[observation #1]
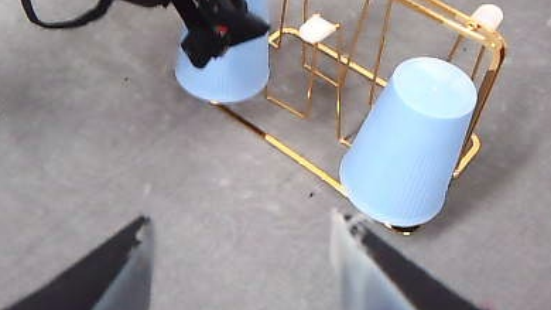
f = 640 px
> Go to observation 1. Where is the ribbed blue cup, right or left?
right
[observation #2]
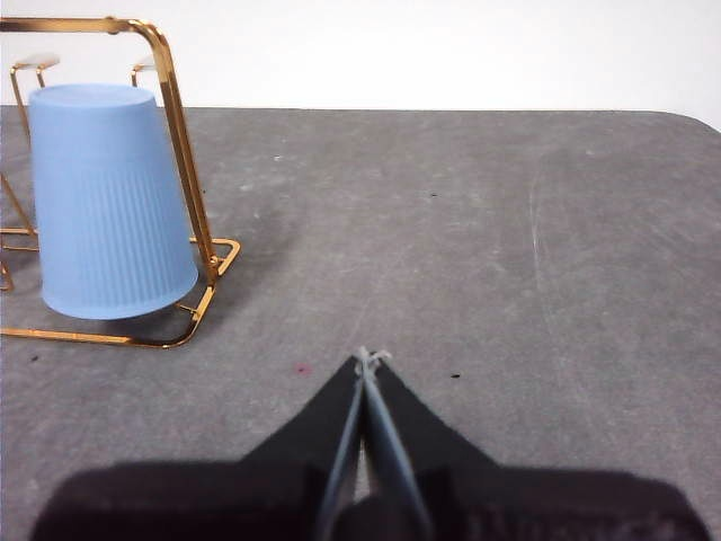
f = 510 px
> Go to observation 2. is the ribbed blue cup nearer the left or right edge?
left
